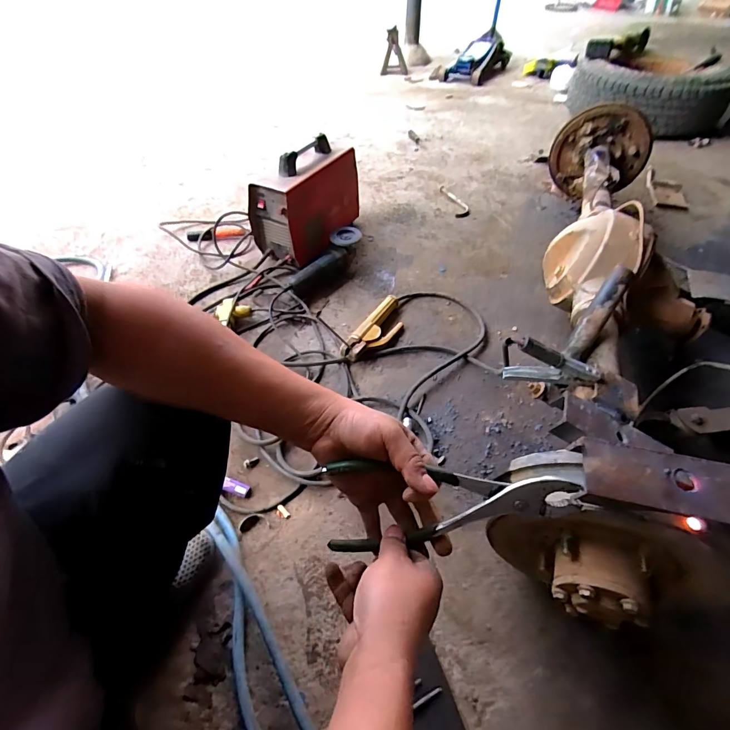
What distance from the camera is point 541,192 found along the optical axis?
4.625 feet

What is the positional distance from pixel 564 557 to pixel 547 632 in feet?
0.637

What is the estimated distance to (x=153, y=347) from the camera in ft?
1.154

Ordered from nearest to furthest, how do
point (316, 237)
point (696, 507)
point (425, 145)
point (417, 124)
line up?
point (696, 507) → point (316, 237) → point (425, 145) → point (417, 124)

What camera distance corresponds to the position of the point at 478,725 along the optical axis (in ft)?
1.787

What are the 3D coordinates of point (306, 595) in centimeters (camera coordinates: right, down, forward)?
(-9.5, 37.8, 64.9)

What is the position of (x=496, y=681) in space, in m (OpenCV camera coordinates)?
(0.191, 0.460, 0.576)

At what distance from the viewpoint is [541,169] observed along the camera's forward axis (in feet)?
5.044

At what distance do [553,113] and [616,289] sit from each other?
152.3cm

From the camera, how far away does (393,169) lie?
1.636 metres

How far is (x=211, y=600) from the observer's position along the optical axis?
63.6 cm

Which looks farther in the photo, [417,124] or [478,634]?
[417,124]

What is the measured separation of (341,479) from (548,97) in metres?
2.391

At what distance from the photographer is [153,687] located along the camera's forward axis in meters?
0.571

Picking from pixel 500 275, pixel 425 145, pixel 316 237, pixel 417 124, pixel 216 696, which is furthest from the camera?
pixel 417 124

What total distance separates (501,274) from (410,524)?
924 mm

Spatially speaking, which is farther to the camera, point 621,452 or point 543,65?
point 543,65

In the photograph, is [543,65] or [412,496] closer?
[412,496]

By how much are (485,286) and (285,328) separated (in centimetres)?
56.9

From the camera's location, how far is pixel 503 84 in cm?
215.9

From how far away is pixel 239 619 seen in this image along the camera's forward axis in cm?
61.2

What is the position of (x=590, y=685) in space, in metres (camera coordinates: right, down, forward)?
(0.324, 0.461, 0.570)

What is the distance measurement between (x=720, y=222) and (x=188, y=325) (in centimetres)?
164.4
